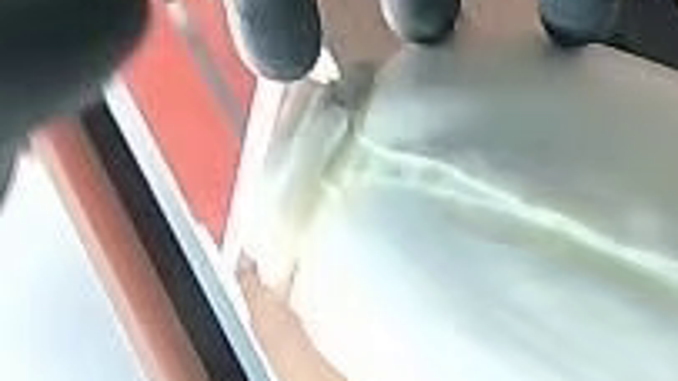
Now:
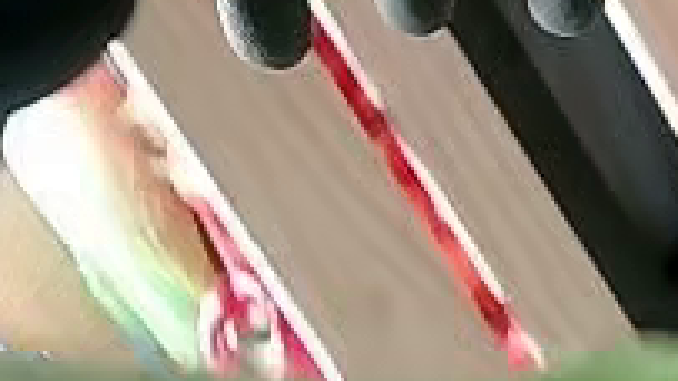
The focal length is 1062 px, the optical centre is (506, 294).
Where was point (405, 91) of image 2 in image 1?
out of view
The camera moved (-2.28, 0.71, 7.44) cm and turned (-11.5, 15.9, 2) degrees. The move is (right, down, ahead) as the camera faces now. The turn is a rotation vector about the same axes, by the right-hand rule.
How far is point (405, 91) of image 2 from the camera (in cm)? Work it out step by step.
In image 1: out of view, so can't triangulate
Depth ≈ 43.9 cm
